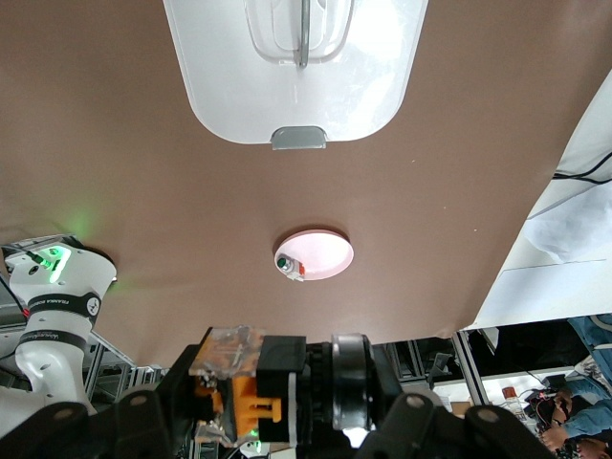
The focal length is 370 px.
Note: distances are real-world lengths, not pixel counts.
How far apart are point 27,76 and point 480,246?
95.1 cm

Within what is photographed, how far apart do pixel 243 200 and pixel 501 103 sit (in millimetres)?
485

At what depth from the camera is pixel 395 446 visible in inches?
3.37

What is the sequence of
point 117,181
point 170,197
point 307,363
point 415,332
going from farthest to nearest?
point 415,332 > point 170,197 > point 117,181 > point 307,363

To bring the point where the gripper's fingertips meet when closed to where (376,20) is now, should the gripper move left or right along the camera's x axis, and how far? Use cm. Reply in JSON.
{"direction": "right", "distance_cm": 7.4}

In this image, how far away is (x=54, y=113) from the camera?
54.9 centimetres

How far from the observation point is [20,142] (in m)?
0.582

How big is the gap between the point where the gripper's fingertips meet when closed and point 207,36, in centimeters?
31.8

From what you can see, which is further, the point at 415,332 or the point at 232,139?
the point at 415,332

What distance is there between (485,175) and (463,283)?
1.430 feet

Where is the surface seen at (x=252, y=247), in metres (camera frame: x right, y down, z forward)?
(-0.128, 0.031, 0.846)

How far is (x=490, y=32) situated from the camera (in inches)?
20.17

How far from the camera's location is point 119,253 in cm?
82.2

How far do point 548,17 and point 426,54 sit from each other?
6.47 inches

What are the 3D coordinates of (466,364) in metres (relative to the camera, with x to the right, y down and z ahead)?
(0.575, 0.480, 1.348)

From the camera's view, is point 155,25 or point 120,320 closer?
point 155,25

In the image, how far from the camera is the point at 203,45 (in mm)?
352

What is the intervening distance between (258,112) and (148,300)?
2.474ft

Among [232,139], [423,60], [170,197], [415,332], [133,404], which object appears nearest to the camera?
[133,404]

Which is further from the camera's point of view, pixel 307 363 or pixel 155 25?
pixel 155 25

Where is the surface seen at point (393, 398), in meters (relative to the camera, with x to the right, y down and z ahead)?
(0.027, 0.053, 0.118)

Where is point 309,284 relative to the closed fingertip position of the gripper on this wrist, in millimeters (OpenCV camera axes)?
(11, 74, 828)

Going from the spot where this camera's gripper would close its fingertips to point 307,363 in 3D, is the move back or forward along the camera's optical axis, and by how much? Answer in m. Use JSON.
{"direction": "back", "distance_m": 0.035}

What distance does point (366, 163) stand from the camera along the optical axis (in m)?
0.682

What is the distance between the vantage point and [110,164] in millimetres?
631

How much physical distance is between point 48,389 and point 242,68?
2.241 ft

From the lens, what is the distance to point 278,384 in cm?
12.2
